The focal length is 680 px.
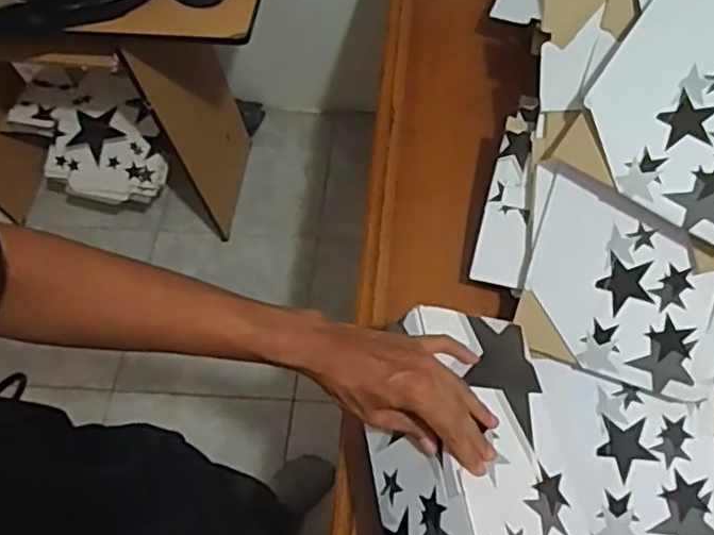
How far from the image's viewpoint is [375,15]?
5.056 ft

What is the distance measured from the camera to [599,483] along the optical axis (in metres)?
0.678

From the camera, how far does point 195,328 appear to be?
49.5cm

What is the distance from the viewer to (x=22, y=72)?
5.225ft

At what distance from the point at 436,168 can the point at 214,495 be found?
50.9 centimetres

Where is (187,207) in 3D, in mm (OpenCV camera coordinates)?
(-416, -157, 1736)

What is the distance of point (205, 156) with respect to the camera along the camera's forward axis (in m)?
1.490

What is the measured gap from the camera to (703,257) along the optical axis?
63.1 cm

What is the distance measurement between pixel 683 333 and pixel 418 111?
0.458 m

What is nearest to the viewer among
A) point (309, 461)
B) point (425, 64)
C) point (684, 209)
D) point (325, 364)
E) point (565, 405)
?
point (325, 364)

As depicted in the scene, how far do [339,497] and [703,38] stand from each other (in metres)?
0.595

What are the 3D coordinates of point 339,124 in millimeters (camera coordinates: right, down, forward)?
(-40, -383, 1777)

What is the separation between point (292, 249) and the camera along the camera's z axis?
5.585 feet

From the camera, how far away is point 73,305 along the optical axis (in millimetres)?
459

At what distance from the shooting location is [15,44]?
3.553 ft

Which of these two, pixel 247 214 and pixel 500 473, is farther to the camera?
pixel 247 214

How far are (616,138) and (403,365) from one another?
329 mm

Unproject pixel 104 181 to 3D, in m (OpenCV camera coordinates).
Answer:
(-0.544, -0.196, 1.528)

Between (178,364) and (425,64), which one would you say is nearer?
(425,64)

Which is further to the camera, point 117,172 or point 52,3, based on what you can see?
point 117,172

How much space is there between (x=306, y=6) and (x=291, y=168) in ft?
1.383

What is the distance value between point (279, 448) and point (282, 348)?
1.019 m

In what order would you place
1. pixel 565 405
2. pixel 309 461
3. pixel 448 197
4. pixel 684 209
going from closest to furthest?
pixel 684 209 → pixel 565 405 → pixel 448 197 → pixel 309 461
